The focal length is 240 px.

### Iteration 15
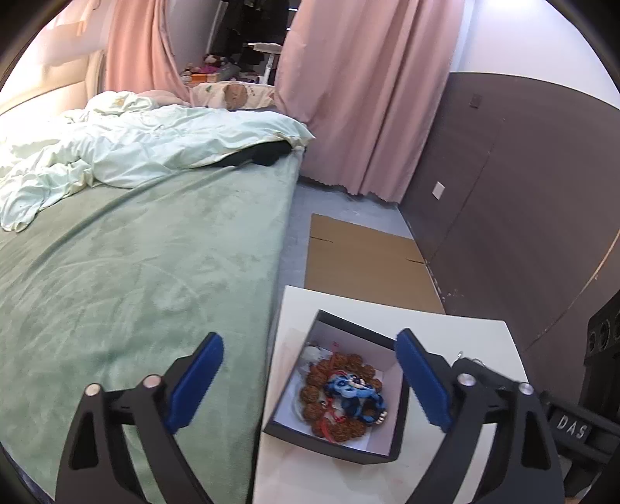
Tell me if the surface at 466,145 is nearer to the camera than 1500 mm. Yes
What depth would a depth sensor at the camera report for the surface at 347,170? 1567 mm
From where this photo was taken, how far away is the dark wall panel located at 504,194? 727 mm
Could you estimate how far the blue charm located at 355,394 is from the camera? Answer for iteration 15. 184 mm
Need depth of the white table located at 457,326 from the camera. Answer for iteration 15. 338 mm

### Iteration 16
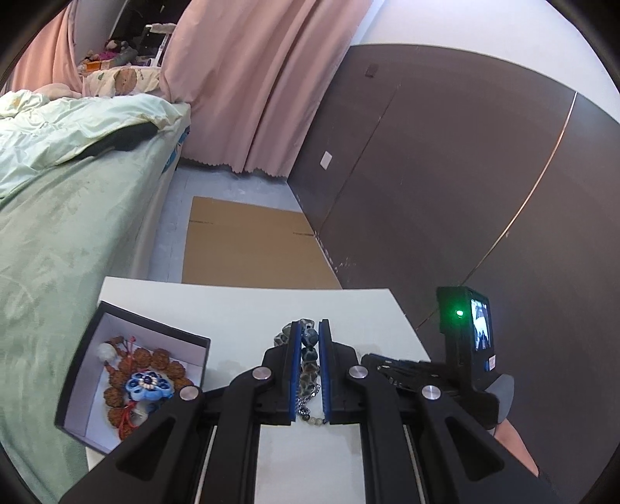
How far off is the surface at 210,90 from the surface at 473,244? 1571 mm
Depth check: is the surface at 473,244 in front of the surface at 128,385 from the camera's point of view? No
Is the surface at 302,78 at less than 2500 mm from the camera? Yes

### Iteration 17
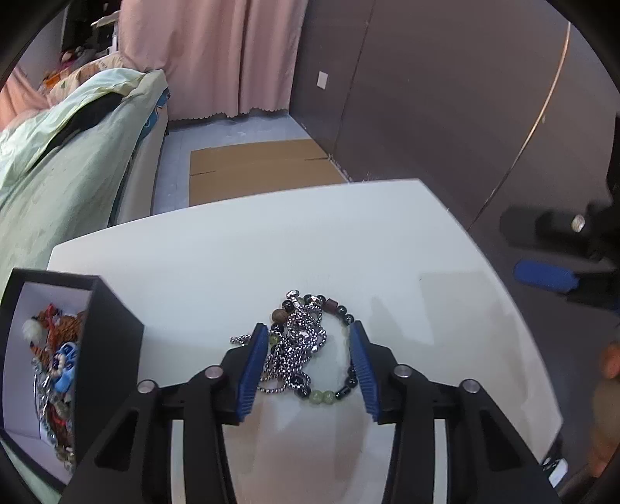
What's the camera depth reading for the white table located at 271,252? 181 mm
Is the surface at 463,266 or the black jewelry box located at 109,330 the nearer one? The black jewelry box located at 109,330
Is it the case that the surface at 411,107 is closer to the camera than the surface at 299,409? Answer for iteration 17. No
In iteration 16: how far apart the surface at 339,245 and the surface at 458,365 1036 mm
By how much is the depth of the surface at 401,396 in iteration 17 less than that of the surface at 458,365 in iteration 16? 85 mm
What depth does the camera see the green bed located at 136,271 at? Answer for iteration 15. 267 mm
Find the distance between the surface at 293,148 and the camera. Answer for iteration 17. 1163 mm
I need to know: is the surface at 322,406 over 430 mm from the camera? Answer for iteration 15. No
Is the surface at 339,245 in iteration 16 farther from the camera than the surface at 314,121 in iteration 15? No
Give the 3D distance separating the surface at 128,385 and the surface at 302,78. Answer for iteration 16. 1651 mm
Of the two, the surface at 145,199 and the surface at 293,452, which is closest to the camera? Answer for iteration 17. The surface at 293,452
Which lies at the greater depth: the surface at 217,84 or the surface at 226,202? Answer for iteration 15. The surface at 217,84
